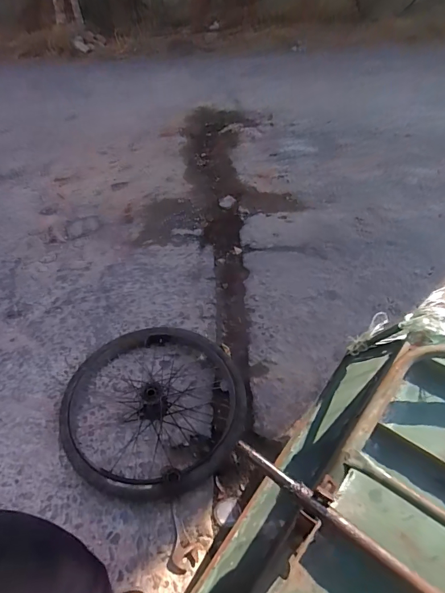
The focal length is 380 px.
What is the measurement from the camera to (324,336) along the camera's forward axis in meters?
1.631

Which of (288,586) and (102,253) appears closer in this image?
(288,586)

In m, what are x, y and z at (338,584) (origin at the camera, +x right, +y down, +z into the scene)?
(0.220, 0.558, 0.755)

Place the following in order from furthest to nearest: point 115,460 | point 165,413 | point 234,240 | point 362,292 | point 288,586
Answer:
1. point 234,240
2. point 362,292
3. point 165,413
4. point 115,460
5. point 288,586

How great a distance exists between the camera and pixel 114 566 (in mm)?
1051

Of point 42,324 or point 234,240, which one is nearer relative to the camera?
point 42,324

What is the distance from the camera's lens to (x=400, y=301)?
1822 millimetres

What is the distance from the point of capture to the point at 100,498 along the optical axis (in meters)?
1.160

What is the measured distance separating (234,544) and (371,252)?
1565 mm

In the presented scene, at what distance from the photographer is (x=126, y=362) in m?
1.506

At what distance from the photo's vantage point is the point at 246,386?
4.869ft

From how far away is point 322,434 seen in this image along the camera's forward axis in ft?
3.769

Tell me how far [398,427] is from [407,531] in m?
0.200

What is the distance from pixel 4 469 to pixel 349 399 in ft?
3.754

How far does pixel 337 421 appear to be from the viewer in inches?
45.90

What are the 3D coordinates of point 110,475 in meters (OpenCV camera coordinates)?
(-0.348, 0.552, 1.141)

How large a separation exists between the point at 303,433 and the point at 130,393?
63.9cm

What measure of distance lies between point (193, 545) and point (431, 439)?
710mm

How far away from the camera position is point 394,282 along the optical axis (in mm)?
1896

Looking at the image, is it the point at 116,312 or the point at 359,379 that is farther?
the point at 116,312

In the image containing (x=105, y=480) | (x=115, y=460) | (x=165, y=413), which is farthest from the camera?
(x=165, y=413)

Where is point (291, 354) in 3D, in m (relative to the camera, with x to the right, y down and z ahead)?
(0.270, 0.236, 1.579)

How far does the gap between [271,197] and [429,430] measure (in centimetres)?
178.3
